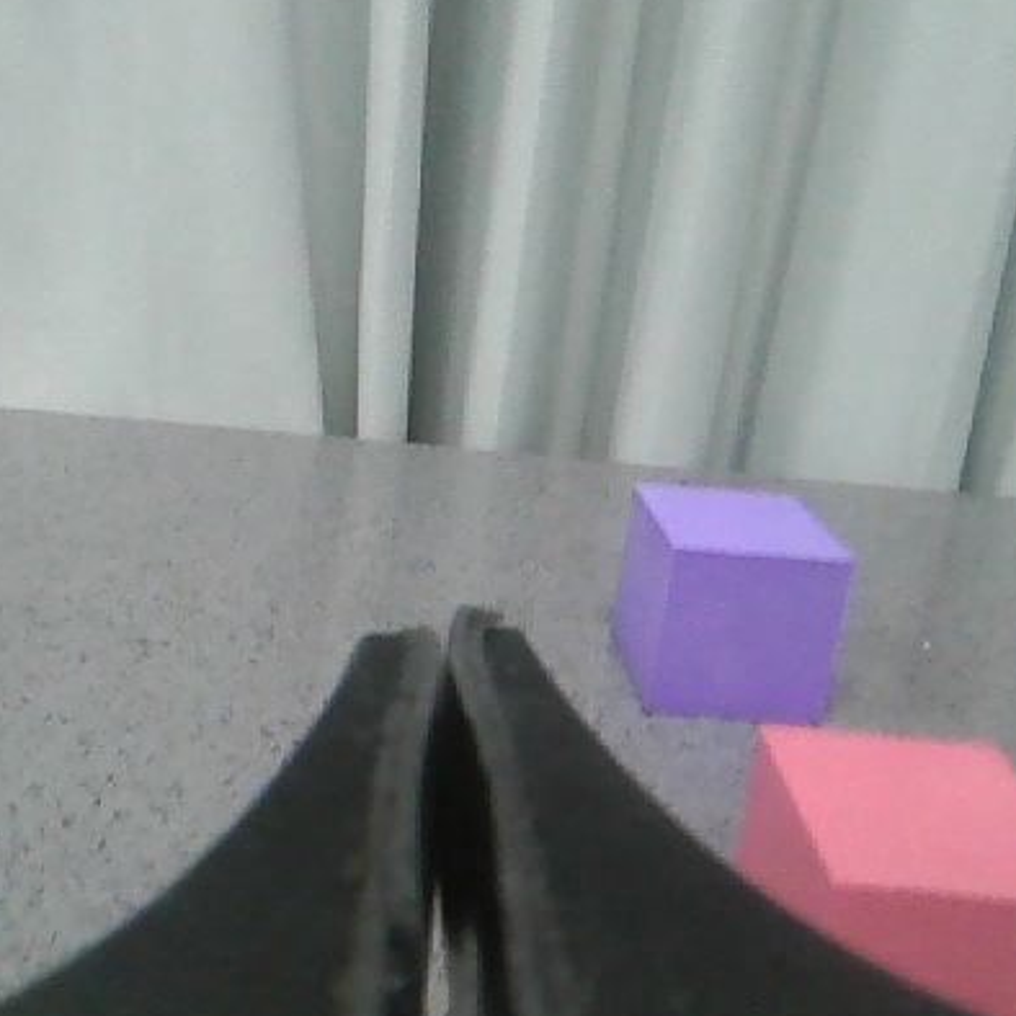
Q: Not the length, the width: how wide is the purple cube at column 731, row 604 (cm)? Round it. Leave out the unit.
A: 8
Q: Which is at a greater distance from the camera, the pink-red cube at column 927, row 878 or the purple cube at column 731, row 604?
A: purple cube
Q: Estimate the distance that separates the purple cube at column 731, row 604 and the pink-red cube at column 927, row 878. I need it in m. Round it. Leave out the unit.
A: 0.16
